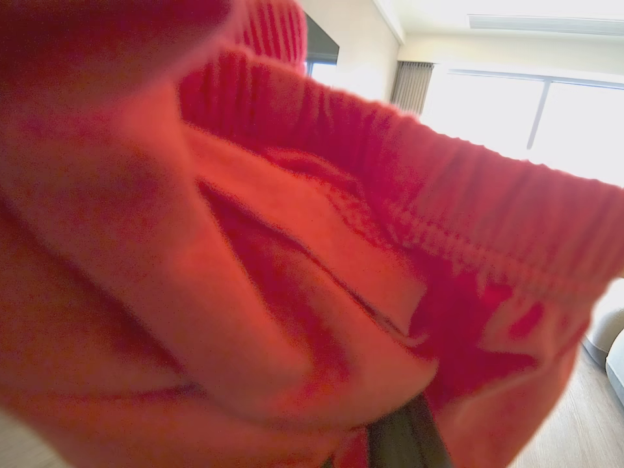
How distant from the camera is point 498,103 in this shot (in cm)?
316.8

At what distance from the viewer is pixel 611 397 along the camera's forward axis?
112.9 centimetres

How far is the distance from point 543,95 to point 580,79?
326 millimetres

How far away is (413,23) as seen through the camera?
3331 millimetres

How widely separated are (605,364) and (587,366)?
7.9cm

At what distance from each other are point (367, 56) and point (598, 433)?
3189 mm

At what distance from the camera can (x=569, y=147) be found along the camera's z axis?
2848 mm

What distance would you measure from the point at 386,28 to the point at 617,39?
6.826 feet

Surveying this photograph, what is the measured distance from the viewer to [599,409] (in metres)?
1.049

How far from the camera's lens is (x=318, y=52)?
2.358 meters

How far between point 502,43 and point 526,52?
0.826 ft

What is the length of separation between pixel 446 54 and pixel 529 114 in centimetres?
106.8

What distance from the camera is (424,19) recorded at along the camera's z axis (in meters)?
3.191

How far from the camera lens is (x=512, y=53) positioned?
2892 millimetres

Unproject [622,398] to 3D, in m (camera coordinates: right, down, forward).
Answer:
(1.133, 0.604, 1.026)

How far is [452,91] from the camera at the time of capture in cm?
341.2

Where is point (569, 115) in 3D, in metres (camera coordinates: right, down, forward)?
(2.497, -1.156, 2.824)

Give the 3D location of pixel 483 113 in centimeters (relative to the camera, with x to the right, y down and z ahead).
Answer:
(184.4, -129.6, 325.5)
